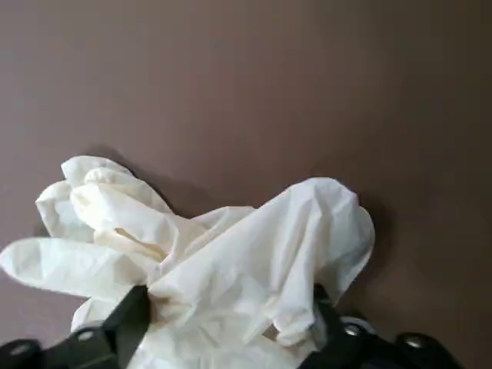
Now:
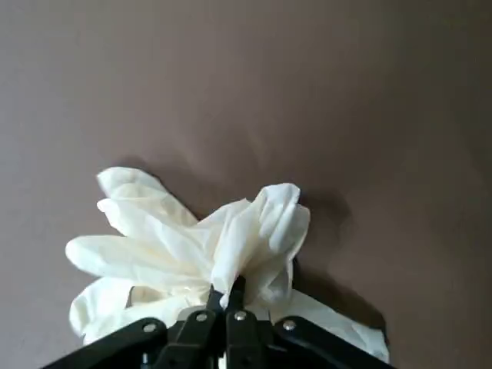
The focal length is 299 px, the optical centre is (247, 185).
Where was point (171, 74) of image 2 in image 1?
[203, 75]
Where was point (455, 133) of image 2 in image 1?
out of view
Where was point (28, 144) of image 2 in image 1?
[43, 139]
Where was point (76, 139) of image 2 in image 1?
[95, 137]
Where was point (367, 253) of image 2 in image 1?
[401, 284]
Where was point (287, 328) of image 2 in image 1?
on the gripper
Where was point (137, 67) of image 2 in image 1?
[168, 65]
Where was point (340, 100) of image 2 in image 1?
[382, 116]
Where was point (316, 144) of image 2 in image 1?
[353, 161]
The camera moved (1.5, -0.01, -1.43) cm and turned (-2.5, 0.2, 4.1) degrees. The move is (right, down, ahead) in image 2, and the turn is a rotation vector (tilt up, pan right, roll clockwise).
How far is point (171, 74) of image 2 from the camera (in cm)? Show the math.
Match in image 1: (203, 75)
Lens distortion: small
With the camera's turn undone = (203, 75) rotated by (2.5, -0.2, -4.1) degrees = (193, 63)
Shift in x = 193 − 171 = 22 px
Pixels from centre = 193 − 247 = -54 px
Depth = (focal length × move right − pixels from centre × move ahead) ÷ shift = (299 × 1.5 − (-54) × (-1.43)) ÷ 22 = (448.5 − 77.22) ÷ 22 = 371.28 ÷ 22 = 16.9 cm
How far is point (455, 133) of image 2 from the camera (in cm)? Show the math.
Match in image 1: out of view, so can't triangulate
Depth ≈ 18.1 cm
